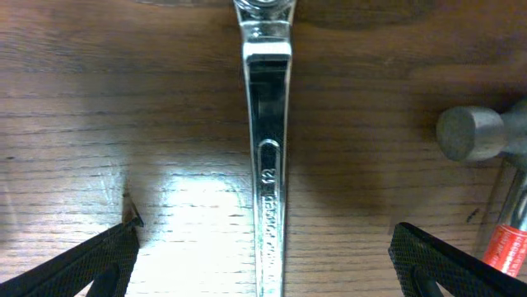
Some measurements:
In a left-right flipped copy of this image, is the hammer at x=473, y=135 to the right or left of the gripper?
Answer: left
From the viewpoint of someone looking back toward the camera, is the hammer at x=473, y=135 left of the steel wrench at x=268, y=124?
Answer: yes
